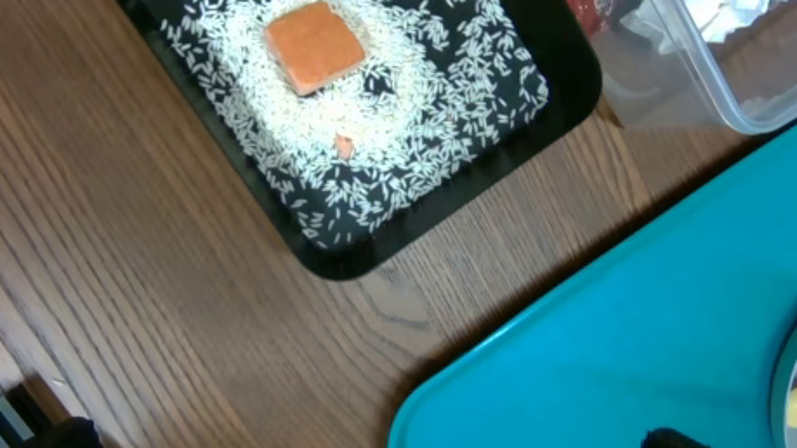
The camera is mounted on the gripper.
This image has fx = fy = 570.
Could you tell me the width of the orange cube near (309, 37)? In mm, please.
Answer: about 38 millimeters
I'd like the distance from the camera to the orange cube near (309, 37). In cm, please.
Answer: about 28.1 centimeters
